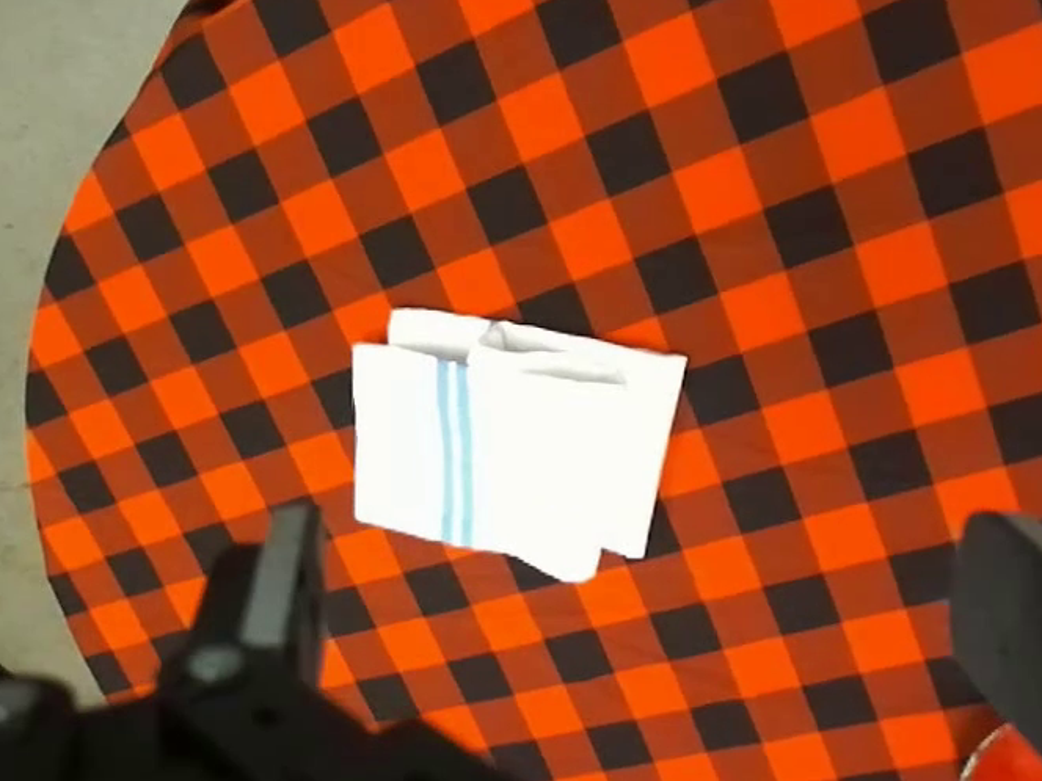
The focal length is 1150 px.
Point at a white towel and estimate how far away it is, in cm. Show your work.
Location: (510, 414)
Edge pixels: (356, 414), (659, 476)
Size in the image = √((659 − 356)² + (476 − 414)²) = 309 px
Actual size ≈ 20.8 cm
Distance = focal length × actual size ÷ size in the image = 1150 × 20.8 ÷ 309 = 77.4 cm
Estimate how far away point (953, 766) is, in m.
0.782
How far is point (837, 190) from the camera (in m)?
0.658
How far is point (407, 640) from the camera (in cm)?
87.9
